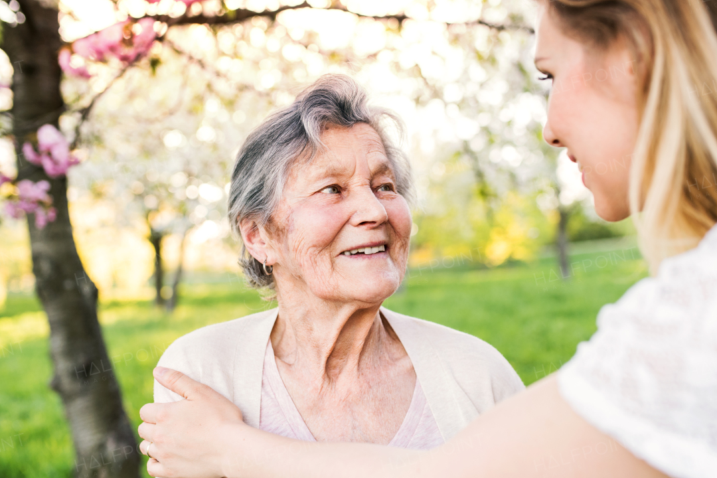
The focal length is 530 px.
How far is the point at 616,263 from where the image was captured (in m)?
22.5

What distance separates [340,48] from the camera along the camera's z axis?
154 inches

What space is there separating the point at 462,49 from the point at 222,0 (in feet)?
5.93

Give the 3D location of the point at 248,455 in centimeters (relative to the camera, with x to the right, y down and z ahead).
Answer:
(-29, 57, 141)

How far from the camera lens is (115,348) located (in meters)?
10.6

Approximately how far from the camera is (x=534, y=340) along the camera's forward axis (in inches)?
326

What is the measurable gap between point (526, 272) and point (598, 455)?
25412 mm

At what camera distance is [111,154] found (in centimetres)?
602

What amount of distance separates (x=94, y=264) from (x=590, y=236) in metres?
41.5

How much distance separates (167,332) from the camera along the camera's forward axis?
40.1ft

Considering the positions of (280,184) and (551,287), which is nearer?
(280,184)

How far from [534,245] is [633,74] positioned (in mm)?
42198

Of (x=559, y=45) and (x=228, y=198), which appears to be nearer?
(x=559, y=45)

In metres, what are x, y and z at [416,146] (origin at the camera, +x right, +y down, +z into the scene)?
(0.58, -0.92, 5.25)

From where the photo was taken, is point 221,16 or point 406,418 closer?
point 406,418

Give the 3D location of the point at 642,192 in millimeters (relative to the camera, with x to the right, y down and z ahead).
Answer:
(568, -94, 1046)

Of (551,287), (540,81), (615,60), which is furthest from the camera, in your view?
(551,287)

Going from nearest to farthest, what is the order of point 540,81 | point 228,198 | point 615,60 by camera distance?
point 615,60 → point 228,198 → point 540,81

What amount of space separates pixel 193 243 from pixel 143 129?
14.6 m

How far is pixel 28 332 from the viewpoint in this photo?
49.6ft

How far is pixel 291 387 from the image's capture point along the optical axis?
88.3 inches

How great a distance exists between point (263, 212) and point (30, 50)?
1913 millimetres

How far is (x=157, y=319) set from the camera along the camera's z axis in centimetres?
1529
